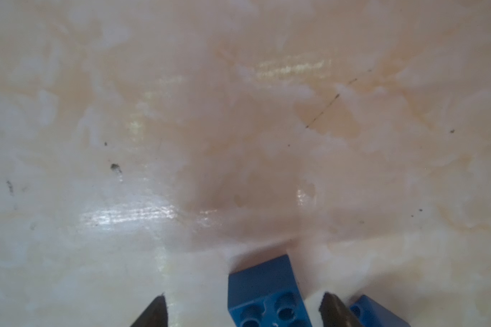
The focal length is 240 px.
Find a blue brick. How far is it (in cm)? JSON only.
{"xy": [266, 307], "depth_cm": 10.4}
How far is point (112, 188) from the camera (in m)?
0.103
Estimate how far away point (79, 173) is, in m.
0.101
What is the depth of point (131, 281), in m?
0.120
